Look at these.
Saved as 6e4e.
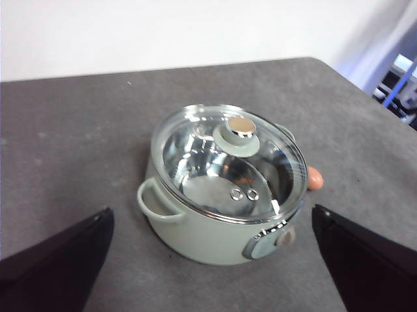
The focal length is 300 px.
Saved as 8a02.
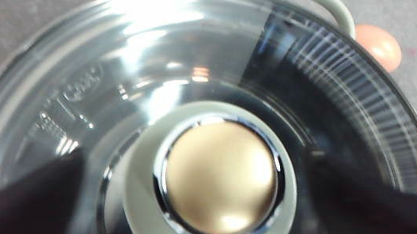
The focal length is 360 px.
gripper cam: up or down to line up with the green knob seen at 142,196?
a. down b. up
a.
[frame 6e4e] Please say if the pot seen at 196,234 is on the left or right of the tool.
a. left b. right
a.
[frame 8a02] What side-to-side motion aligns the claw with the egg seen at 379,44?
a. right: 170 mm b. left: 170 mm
a.
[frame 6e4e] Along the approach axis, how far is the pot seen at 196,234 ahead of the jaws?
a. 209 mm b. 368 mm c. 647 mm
a.
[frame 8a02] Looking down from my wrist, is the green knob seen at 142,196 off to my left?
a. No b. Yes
b.
